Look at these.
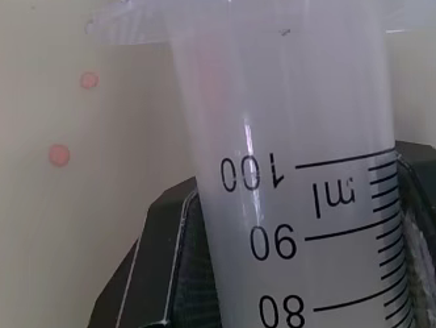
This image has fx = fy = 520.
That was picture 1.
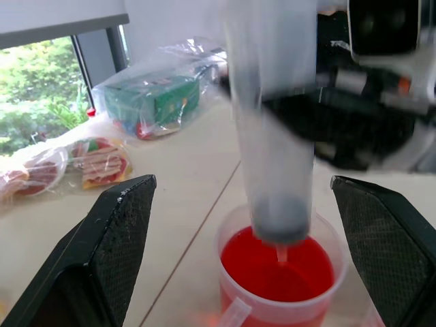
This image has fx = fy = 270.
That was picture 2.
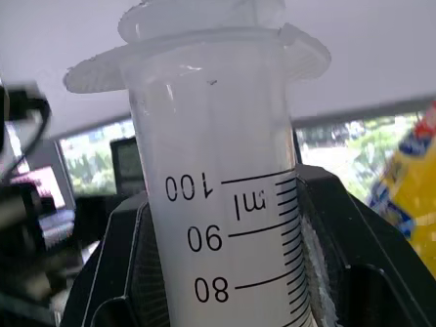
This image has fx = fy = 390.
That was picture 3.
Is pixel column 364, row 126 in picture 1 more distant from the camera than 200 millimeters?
No.

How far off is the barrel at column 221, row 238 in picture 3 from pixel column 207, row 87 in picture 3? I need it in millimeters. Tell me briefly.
It comes to 30 millimeters.

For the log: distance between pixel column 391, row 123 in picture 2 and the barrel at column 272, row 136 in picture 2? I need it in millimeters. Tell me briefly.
roughly 59 millimeters

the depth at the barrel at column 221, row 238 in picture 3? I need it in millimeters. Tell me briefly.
Roughly 78 millimeters.

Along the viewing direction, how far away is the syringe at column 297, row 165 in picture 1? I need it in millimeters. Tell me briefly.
It's 75 millimeters away.

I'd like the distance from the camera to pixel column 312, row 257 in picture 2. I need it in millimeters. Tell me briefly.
Around 211 millimeters.

